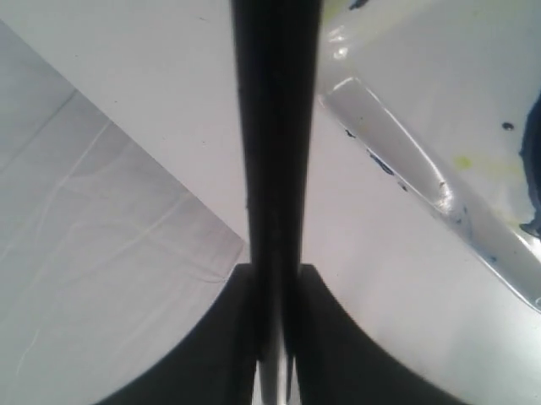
1. What depth would a depth sensor at the camera report for the spot at pixel x=486, y=93? A rough figure will do.
About 12 centimetres from the camera.
2. What's the depth of the spot at pixel x=371, y=307 in this frame? A rough figure will do.
Looks like 49 centimetres.
3. Tell me which of the spot at pixel x=378, y=290 and the spot at pixel x=378, y=331 sits nearer to the lens.
Looks like the spot at pixel x=378, y=290.
